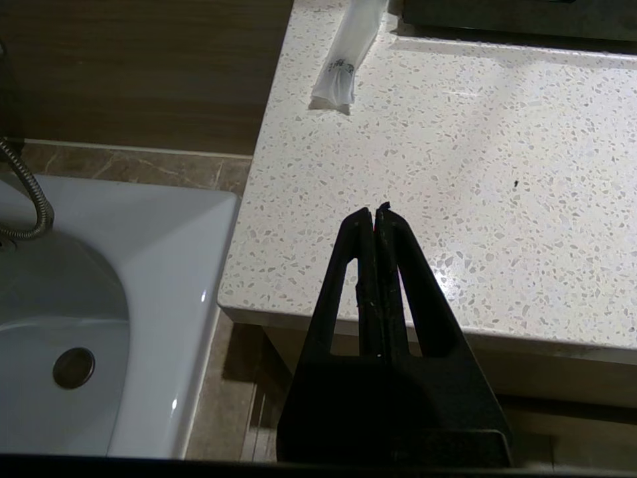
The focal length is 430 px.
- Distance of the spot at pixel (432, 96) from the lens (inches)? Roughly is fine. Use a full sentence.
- In this image, the depth of the spot at pixel (432, 96) is roughly 13 in.
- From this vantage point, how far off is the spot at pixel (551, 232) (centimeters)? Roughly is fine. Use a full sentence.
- The depth of the spot at pixel (551, 232) is 28 cm.
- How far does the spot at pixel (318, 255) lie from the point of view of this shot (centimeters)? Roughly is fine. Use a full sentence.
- The camera is separated from the spot at pixel (318, 255) by 28 cm.
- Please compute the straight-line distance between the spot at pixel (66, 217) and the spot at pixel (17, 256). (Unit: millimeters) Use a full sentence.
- The spot at pixel (66, 217) and the spot at pixel (17, 256) sit about 192 mm from each other.
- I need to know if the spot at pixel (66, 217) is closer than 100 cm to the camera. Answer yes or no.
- Yes
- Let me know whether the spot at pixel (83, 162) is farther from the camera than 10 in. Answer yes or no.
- Yes
